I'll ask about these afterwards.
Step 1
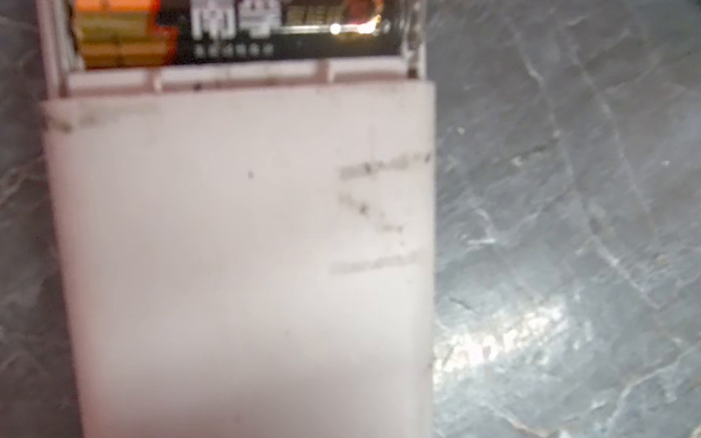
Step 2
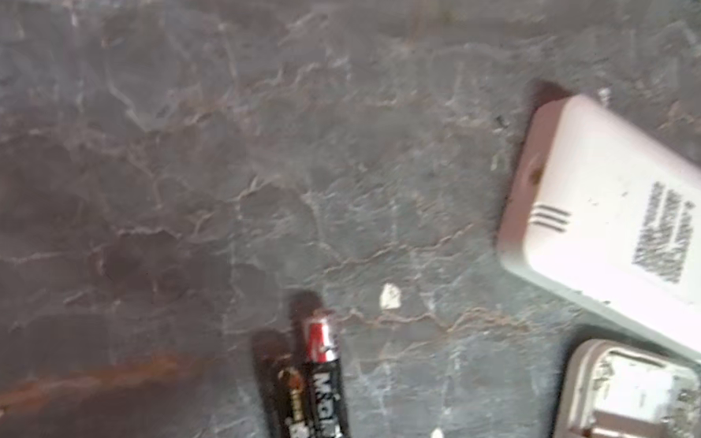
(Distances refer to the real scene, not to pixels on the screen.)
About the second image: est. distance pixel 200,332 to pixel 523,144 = 11.8 cm.
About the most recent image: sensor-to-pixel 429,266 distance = 16.6 cm.
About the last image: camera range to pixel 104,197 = 12.4 cm.
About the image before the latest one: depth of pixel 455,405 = 10.0 cm.
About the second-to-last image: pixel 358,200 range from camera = 7.4 cm.
